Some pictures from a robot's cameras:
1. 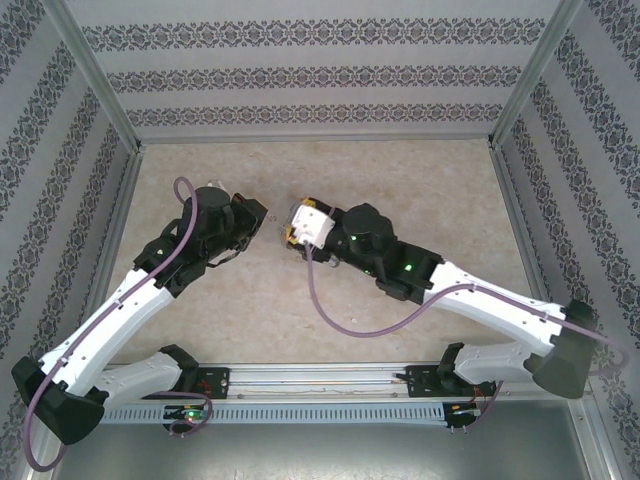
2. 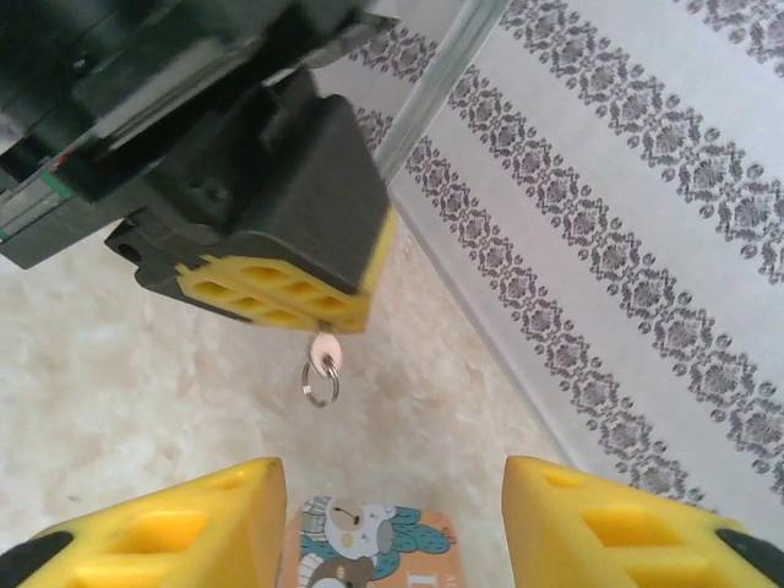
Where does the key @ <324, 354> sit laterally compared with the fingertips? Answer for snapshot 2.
2.1 centimetres to the left.
